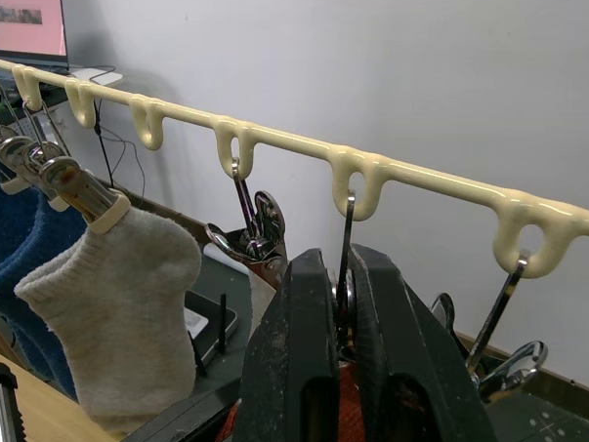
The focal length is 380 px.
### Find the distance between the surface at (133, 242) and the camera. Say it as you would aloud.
Nine inches.

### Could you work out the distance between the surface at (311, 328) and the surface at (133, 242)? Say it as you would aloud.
Seven inches.

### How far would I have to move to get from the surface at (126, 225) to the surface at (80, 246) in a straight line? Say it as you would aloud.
One inch.

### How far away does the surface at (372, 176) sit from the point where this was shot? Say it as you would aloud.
Five inches.

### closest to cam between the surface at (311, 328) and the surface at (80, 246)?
The surface at (311, 328).

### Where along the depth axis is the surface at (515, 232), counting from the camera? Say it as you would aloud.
Five inches.

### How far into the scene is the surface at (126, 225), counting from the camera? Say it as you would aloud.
Eight inches.

